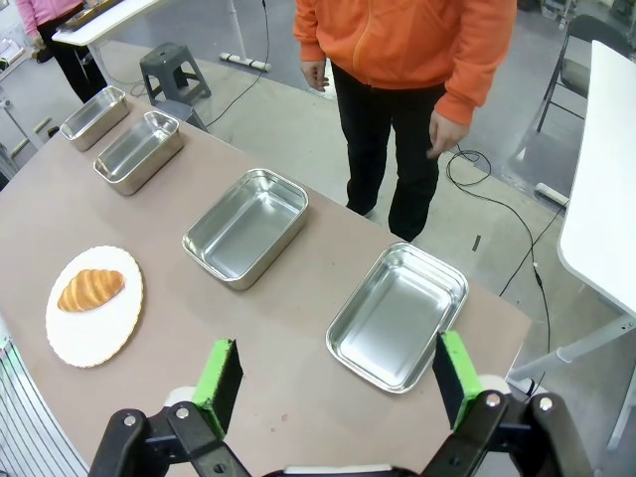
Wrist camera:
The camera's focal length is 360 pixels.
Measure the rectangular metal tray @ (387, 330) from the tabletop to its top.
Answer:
42mm
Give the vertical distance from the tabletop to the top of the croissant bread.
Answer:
48mm
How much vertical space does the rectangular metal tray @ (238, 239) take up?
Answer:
52mm
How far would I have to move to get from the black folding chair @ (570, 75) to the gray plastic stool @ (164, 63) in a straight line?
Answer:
2370mm
